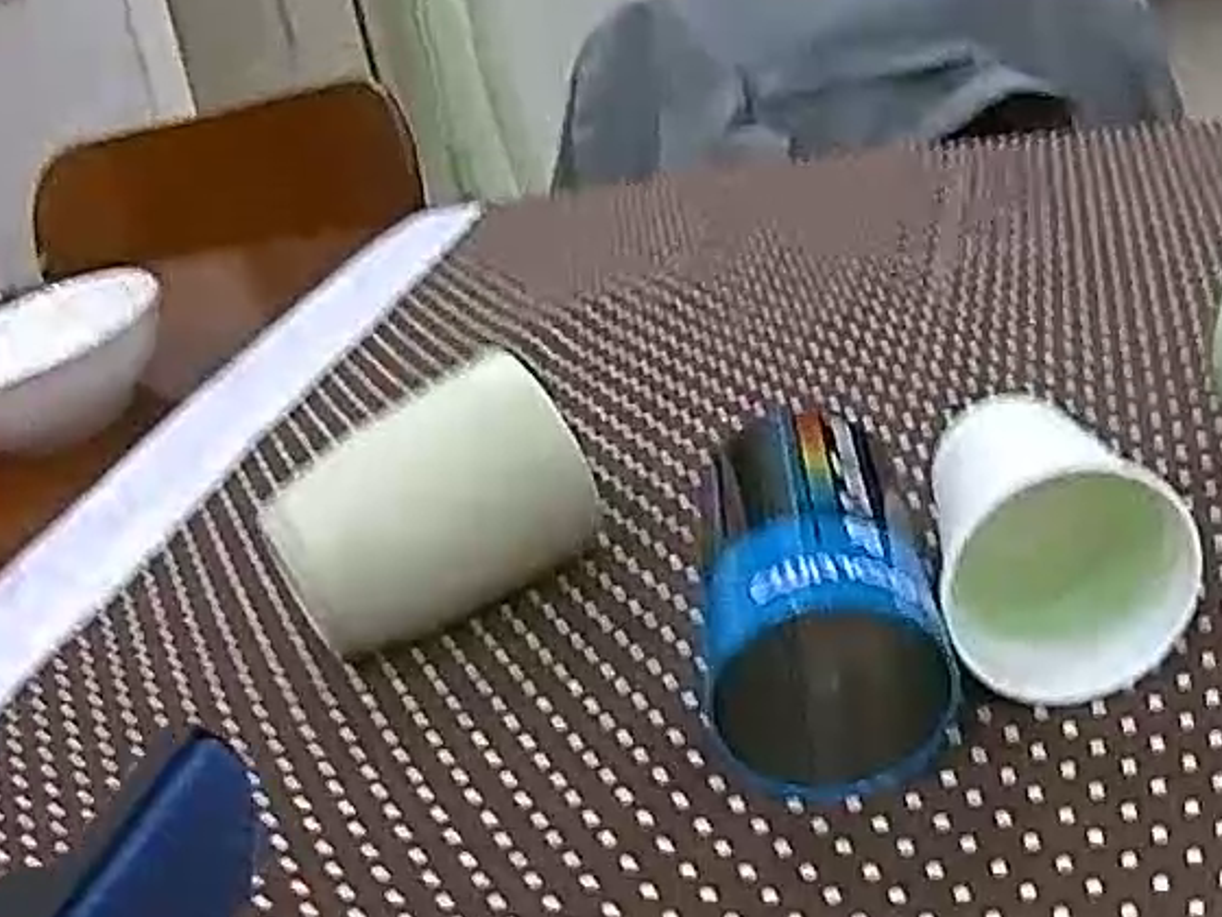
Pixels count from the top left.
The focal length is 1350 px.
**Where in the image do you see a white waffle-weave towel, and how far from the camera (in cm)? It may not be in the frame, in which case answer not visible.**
not visible

